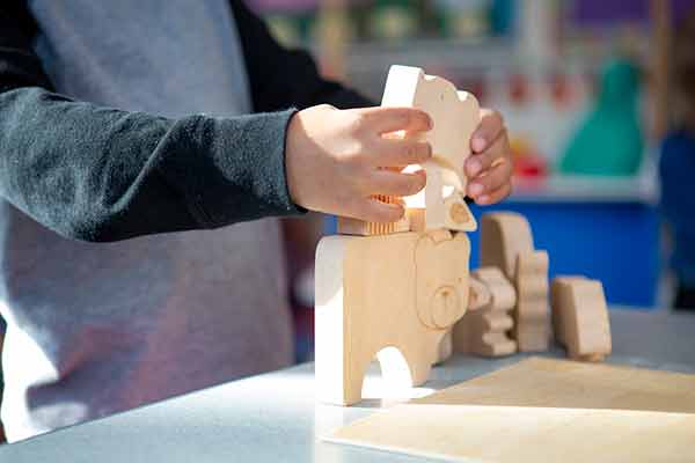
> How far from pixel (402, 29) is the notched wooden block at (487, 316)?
roughly 216.3 centimeters
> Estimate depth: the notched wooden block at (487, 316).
roughly 112.9 centimeters
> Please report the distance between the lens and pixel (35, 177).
roughly 98.1 centimeters
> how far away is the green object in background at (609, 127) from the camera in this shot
roughly 272.5 centimeters
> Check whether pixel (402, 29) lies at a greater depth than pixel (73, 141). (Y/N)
Y
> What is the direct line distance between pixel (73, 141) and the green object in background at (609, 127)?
roughly 188.6 centimeters
